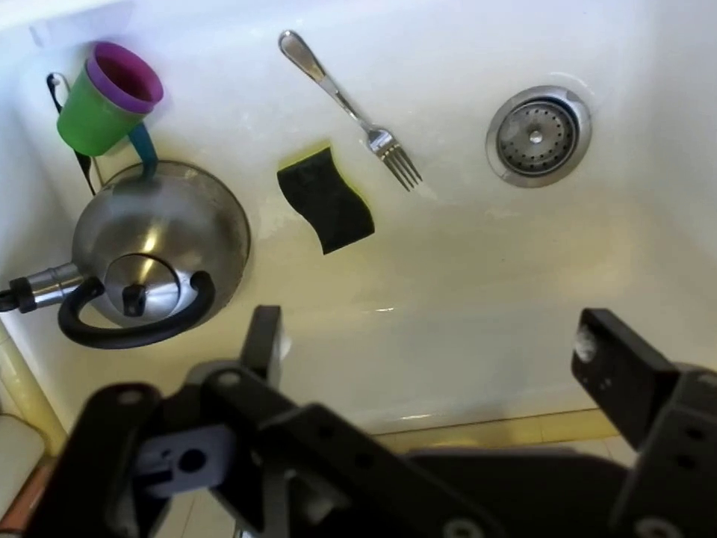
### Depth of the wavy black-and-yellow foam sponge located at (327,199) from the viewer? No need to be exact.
62 centimetres

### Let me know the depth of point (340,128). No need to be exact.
60 centimetres

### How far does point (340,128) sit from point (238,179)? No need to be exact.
13 centimetres

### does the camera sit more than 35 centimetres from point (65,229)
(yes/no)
yes

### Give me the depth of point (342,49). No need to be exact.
57 centimetres

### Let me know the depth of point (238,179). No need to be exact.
63 centimetres

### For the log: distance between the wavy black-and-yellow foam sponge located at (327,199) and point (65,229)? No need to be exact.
31 centimetres

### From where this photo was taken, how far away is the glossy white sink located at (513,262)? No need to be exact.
68 centimetres

